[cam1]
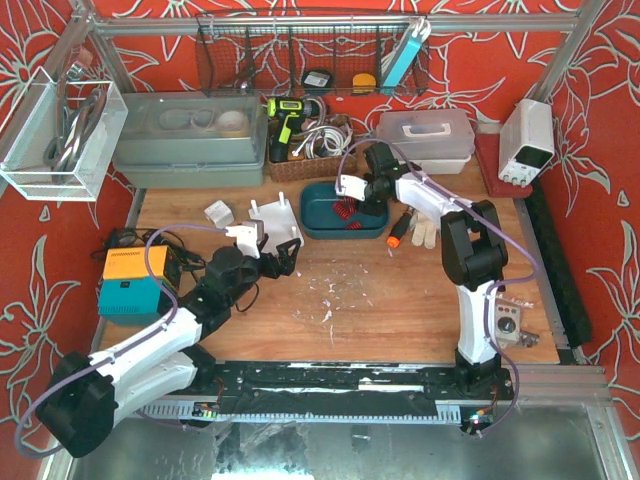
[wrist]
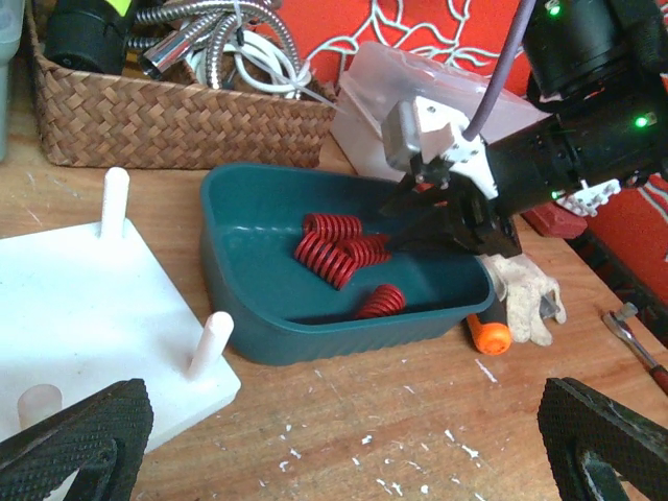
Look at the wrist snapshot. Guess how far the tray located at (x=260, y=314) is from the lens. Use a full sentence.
The depth at the tray located at (x=260, y=314) is 0.232 m.
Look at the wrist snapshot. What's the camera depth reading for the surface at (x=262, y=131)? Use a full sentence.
The camera is separated from the surface at (x=262, y=131) by 0.395 m.
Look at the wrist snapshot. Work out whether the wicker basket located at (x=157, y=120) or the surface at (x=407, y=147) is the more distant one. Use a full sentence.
Between the surface at (x=407, y=147) and the wicker basket located at (x=157, y=120), the one that lies farther from the camera is the wicker basket located at (x=157, y=120).
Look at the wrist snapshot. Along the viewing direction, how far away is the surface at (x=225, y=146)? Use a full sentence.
The estimated depth of the surface at (x=225, y=146) from the camera is 0.386 m.
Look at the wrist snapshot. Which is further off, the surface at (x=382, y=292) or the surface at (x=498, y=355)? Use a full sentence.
Between the surface at (x=382, y=292) and the surface at (x=498, y=355), the greater distance from the camera belongs to the surface at (x=498, y=355).
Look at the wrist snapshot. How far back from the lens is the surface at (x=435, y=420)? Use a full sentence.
The camera's distance to the surface at (x=435, y=420) comes out to 0.316 m.
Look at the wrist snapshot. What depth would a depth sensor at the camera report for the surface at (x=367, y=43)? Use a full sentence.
The estimated depth of the surface at (x=367, y=43) from the camera is 0.515 m.
